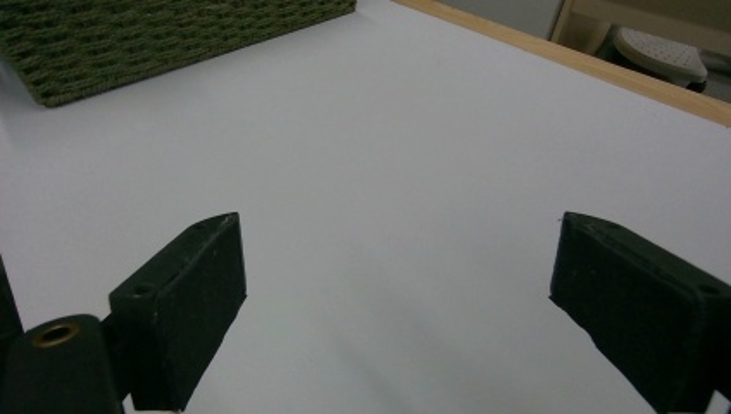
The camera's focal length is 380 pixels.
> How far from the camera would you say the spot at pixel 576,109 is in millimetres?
344 mm
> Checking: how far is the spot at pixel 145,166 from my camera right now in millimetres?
288 mm
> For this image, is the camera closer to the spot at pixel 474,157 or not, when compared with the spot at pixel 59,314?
no
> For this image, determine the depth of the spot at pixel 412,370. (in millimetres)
184 mm
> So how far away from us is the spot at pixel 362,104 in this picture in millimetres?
348 mm
